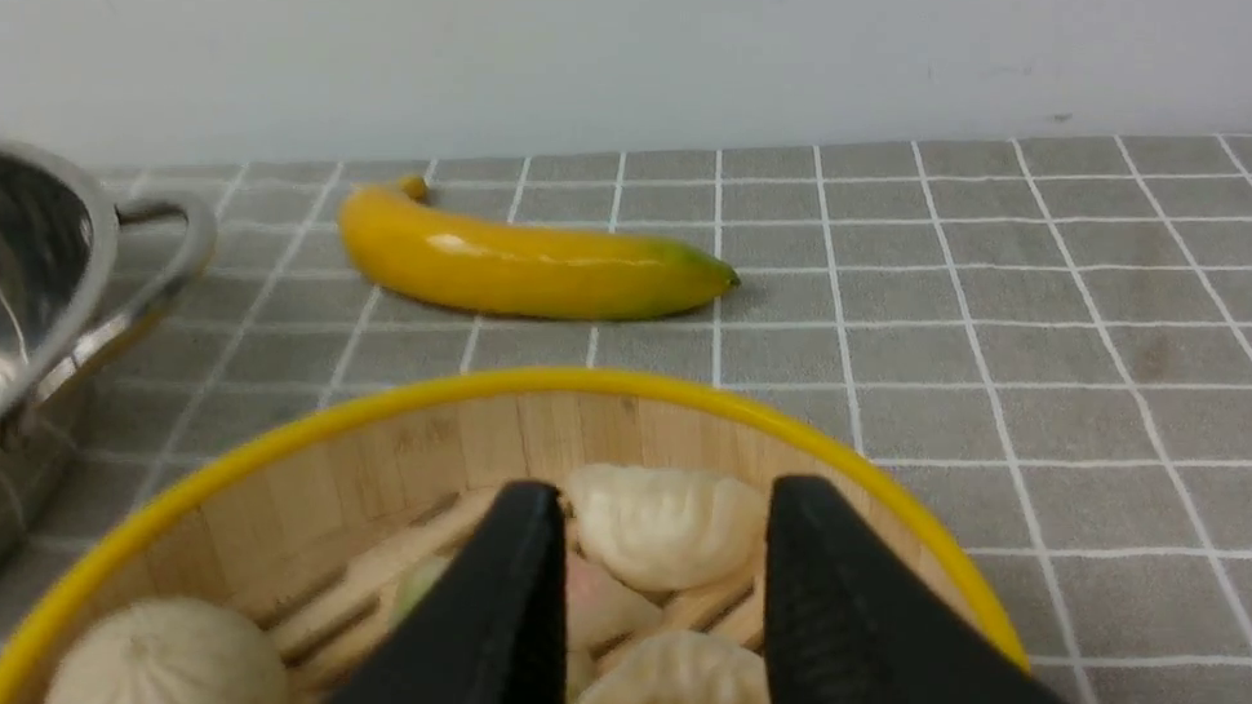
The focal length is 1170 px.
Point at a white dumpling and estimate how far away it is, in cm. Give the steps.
Location: (669, 521)
Edges: (659, 589), (666, 468)
Span in the image = sqrt((666 - 659)**2 + (589 - 468)**2) = 121 px
Real span ~ 3.3 cm
Depth = focal length * real span / span in the image = 1170 * 3.3 / 121 = 31.9 cm
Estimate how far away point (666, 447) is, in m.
0.34
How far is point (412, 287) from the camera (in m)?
0.45
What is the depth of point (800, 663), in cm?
10.0
